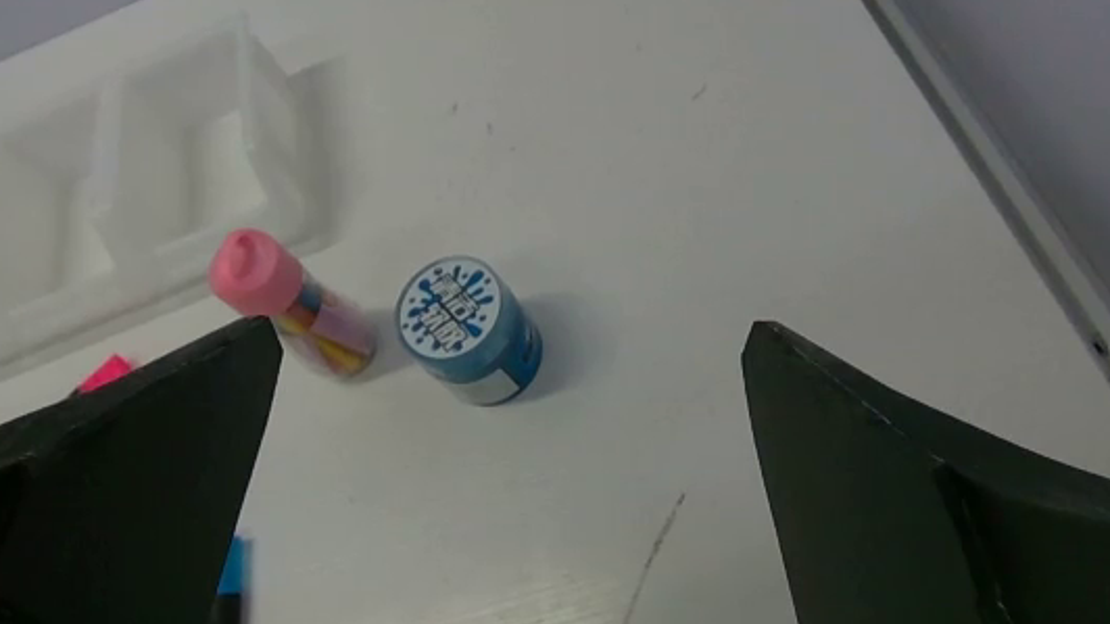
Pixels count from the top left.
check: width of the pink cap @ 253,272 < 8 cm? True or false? True
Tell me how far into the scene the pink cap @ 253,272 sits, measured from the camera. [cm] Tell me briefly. About 42 cm.
